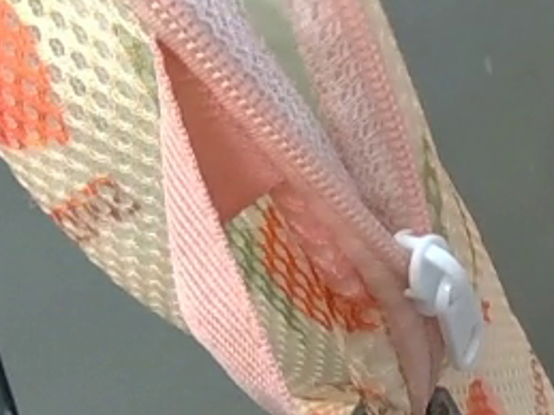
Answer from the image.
please estimate depth for the surface at x=180, y=298
Report lengths in cm.
Answer: 9.8cm
Estimate the distance between the camera and the surface at x=204, y=315. Report lengths in cm.
Answer: 9.5cm
Figure out the depth difference between the surface at x=514, y=189 and the closer surface at x=253, y=330
Report lengths in cm.
Answer: 33.7cm
